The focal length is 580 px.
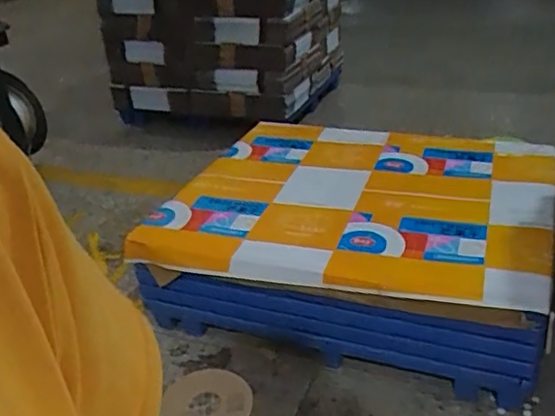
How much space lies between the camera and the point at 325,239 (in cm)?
161.9

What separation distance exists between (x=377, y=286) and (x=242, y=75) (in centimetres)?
165.6

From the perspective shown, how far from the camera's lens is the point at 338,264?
153.9cm

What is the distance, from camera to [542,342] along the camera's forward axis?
52.85 inches

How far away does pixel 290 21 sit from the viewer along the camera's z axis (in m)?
2.612

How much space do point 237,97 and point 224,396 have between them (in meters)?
1.829

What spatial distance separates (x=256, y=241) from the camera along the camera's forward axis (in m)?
1.654

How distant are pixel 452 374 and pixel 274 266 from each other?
54.2cm

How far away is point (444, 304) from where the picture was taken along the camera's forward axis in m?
1.405

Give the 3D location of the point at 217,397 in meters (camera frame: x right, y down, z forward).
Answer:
(-0.139, 0.439, 1.355)

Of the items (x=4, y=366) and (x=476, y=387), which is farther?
(x=476, y=387)

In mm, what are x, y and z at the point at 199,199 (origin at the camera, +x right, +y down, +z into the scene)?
(-247, -27, 1864)

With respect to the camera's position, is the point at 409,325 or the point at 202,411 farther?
the point at 409,325

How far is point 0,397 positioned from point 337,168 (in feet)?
6.084

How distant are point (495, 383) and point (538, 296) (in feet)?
0.938

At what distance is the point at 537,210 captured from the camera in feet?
5.611

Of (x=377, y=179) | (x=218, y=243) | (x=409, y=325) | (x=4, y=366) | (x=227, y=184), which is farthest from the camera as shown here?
(x=227, y=184)

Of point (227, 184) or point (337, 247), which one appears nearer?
point (337, 247)

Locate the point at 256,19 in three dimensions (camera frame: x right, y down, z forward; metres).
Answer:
(-0.092, -0.850, 2.628)

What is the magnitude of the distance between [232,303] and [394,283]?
493mm

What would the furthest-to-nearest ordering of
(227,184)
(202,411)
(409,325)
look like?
1. (227,184)
2. (409,325)
3. (202,411)

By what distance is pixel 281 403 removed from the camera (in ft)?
5.287

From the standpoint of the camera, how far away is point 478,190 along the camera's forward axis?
1702mm
